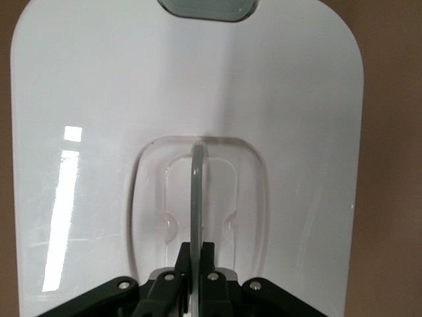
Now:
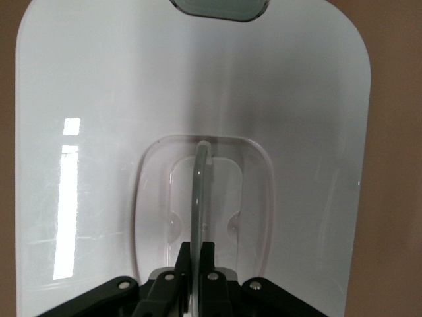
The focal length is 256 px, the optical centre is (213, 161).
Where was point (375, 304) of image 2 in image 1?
[354, 284]
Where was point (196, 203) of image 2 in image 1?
moved
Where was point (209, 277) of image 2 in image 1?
on the gripper
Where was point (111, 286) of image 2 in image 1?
on the gripper
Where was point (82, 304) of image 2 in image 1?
on the gripper
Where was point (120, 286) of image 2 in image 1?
on the gripper
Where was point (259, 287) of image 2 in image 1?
on the gripper
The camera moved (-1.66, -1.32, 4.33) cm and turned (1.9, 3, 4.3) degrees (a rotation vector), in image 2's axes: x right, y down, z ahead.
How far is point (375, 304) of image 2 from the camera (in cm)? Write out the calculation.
In image 1: (354, 284)
Lens distortion: small
Without the rotation = (354, 284) rotated by (-1.9, -3, -4.3) degrees = (348, 281)
Shift in x = 348 - 375 = -27 px
Pixels from centre = 348 - 213 = 135 px
Depth = (focal length · move right - pixels from centre · move ahead) / shift = (256 · (-1.66) - 135 · 4.33) / (-27) = (-424.96 - 584.55) / (-27) = -1009.51 / (-27) = 37.4 cm
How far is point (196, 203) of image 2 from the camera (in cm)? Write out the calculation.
In image 1: it moved, so can't triangulate
Depth ≈ 17.0 cm
